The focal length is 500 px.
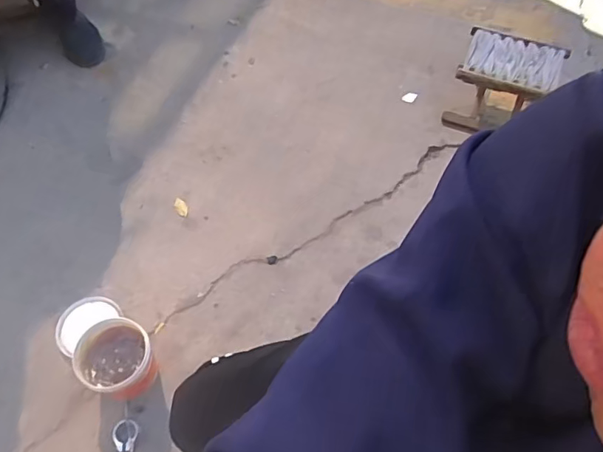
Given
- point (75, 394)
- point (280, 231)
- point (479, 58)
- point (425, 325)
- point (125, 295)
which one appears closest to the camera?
point (425, 325)

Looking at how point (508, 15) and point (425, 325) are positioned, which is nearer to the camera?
point (425, 325)

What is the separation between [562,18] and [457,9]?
1.054 ft

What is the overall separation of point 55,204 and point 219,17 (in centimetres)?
73.5

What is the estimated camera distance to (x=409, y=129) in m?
1.280

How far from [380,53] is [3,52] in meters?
1.028

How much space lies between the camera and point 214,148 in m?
1.232

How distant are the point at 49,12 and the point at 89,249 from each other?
2.321 feet

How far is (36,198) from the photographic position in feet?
3.710

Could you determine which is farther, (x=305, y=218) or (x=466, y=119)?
(x=466, y=119)

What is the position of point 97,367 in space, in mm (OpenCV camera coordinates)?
(-345, 239, 845)

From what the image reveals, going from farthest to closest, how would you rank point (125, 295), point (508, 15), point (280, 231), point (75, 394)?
1. point (508, 15)
2. point (280, 231)
3. point (125, 295)
4. point (75, 394)

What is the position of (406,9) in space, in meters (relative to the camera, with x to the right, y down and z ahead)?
(0.331, -0.686, 1.581)

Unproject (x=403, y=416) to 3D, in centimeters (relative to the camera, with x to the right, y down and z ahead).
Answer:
(4.6, 8.5, 22.3)

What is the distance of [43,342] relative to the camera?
37.33 inches

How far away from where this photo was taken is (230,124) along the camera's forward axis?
126.7 centimetres

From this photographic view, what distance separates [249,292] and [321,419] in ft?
2.637

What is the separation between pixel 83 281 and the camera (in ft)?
3.326

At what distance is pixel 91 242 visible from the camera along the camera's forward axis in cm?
107.0

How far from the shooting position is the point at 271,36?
4.621ft

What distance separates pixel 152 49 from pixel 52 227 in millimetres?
582

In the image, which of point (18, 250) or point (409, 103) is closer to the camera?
point (18, 250)

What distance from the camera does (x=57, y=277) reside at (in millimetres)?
1019
